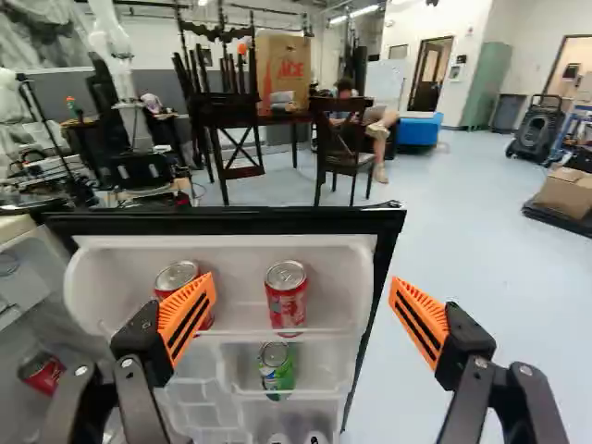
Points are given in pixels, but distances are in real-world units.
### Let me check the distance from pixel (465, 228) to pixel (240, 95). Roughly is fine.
Around 2.1 m

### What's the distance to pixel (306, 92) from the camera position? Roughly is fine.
Around 2.3 m

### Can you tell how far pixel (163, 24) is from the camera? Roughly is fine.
Around 5.0 m

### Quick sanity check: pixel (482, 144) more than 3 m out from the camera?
Yes

